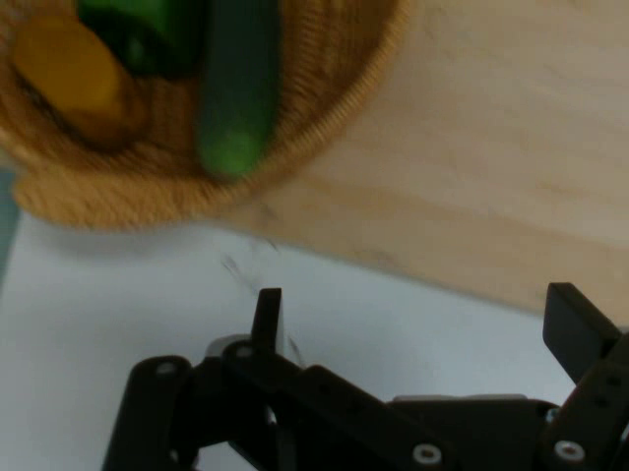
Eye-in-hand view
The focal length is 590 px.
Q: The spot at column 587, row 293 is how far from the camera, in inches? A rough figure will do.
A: Depth: 13 inches.
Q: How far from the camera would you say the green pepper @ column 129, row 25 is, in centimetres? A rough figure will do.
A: 33 centimetres.
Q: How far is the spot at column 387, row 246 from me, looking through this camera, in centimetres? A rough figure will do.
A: It's 35 centimetres away.
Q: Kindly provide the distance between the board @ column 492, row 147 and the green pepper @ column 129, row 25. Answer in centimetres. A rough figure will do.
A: About 22 centimetres, straight-line.
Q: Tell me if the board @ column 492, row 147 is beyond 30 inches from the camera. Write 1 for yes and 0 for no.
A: 0
